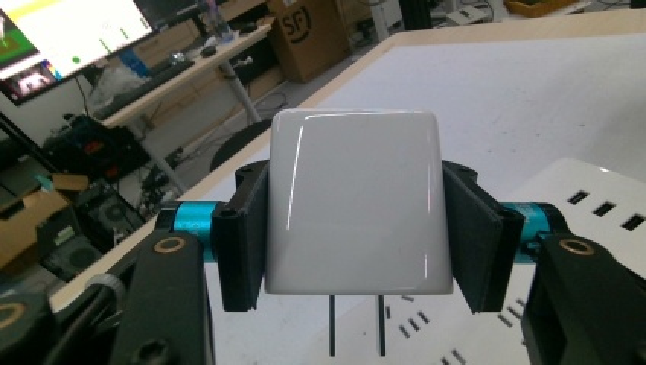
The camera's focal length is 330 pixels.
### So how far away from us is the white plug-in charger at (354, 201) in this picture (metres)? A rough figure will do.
0.09

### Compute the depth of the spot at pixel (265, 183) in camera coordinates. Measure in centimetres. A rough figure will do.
9

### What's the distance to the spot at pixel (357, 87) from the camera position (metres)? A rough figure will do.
0.51

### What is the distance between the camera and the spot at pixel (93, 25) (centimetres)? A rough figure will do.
133

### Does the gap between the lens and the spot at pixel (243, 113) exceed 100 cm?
Yes

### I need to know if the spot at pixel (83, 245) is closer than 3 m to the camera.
Yes

